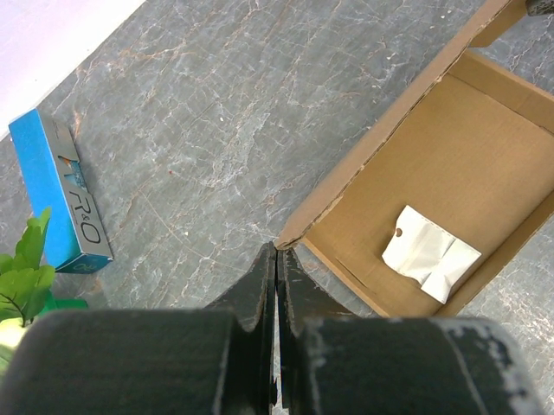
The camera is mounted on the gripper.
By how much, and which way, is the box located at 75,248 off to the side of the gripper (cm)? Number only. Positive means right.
-19.7

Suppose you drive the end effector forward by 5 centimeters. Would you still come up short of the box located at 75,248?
Yes

